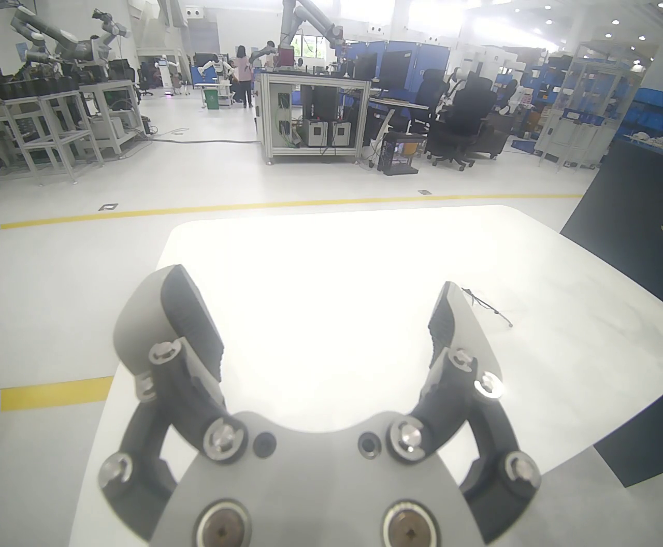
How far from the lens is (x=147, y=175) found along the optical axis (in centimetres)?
258.6

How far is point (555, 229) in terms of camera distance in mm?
2291

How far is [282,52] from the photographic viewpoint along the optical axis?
2726 mm

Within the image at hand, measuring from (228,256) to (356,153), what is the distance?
355.4 cm

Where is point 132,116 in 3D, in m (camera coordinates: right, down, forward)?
(-2.730, -2.249, 3.362)

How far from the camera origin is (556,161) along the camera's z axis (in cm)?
468.8

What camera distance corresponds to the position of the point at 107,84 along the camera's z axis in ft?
8.468

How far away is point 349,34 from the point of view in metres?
5.313

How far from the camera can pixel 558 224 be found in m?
2.367

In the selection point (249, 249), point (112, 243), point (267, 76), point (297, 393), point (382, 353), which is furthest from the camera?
point (267, 76)

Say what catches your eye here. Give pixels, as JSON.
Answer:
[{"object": "zip tie", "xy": [489, 305]}]

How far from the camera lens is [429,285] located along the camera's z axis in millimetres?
460

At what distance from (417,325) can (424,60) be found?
5.333 metres

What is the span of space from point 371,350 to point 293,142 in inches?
137.19

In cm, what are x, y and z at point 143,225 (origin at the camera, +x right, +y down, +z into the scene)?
(-133.8, -36.1, 180.4)

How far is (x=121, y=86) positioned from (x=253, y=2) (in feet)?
14.344

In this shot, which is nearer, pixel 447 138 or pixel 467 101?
pixel 467 101

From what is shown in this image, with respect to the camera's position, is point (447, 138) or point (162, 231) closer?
point (162, 231)
